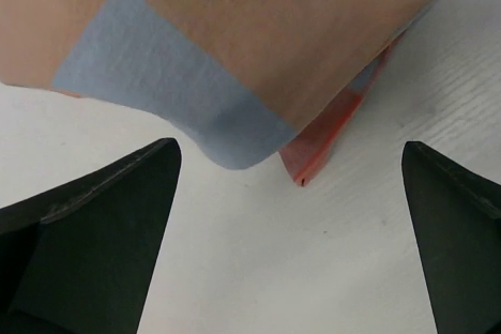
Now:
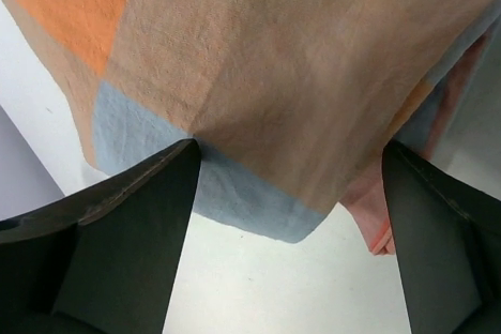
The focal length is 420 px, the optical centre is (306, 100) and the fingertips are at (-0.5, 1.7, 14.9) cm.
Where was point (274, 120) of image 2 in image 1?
[277, 50]
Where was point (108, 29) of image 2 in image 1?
out of view
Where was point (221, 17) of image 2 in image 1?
out of view
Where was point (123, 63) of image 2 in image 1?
out of view
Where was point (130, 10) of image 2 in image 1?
out of view
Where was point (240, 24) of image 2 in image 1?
out of view
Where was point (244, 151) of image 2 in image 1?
[248, 71]
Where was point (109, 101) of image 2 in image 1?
[124, 6]
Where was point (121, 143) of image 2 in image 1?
[119, 52]
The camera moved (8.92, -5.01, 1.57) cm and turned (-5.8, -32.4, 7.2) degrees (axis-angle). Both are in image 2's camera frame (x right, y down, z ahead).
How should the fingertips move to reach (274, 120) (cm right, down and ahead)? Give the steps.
In image 1: (277, 50)
Lens distortion: small
With the camera's turn undone = (277, 50) rotated by (5.8, 32.4, -7.2) degrees = (524, -17)
Disparity in x = 524 − 274 = 250 px
Pixels from centre = 524 − 306 = 218 px
Depth = (focal length × move right − pixels from centre × move ahead) ÷ disparity = (420 × 8.92 − 218 × 1.57) ÷ 250 = (3746.4 − 342.26) ÷ 250 = 3404.14 ÷ 250 = 13.6 cm
Right of the camera = (x − centre x) × depth ÷ focal length = (274 − 306) × 13.6 ÷ 420 = -1.0 cm
Down from the camera = (y − centre y) × depth ÷ focal length = (120 − 100) × 13.6 ÷ 420 = 0.6 cm
Offset = (right, down, depth) − fingertips = (-1.0, 0.6, 13.6) − (-0.5, 1.7, 14.9) = (-0.5, -1.1, -1.3) cm
If I closed now, would that point be between the fingertips? maybe
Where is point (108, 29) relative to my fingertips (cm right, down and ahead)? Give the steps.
In image 1: out of view, so can't triangulate
Depth ≈ 14.5 cm
Right of the camera = (x − centre x) × depth ÷ focal length = (108 − 306) × 14.5 ÷ 420 = -6.8 cm
Down from the camera = (y − centre y) × depth ÷ focal length = (29 − 100) × 14.5 ÷ 420 = -2.5 cm
Offset = (right, down, depth) − fingertips = (-6.8, -2.5, 14.5) − (-0.5, 1.7, 14.9) = (-6.3, -4.2, -0.4) cm
If I closed now, would that point be between the fingertips? no
